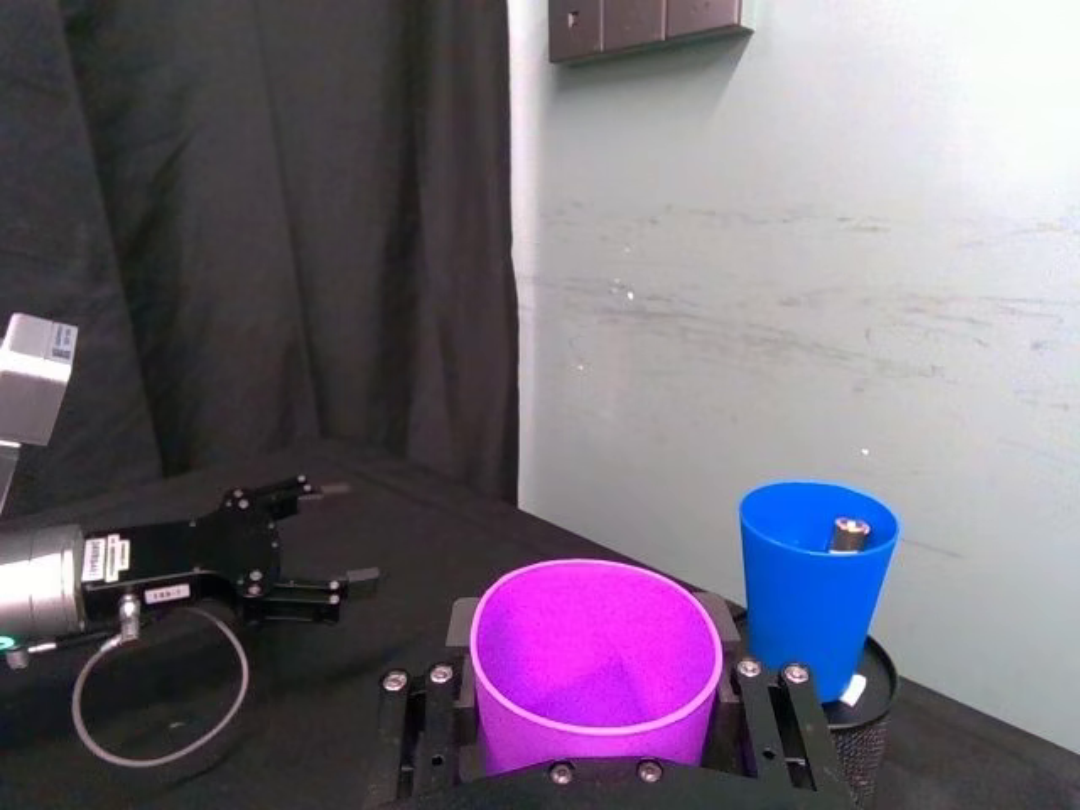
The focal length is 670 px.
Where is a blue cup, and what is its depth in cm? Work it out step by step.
Location: (812, 598)
Edges: (744, 566), (875, 607)
Apparent span = √((875 - 744)² + (607 - 566)²) = 137 px
True span ≈ 5.3 cm
Distance from the camera = focal length × true span / apparent span = 670 × 5.3 / 137 = 25.9 cm
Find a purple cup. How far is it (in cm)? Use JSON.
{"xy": [598, 657], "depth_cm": 16.4}
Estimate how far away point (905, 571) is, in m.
0.719
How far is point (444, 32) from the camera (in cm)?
84.2
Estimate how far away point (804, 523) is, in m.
0.311
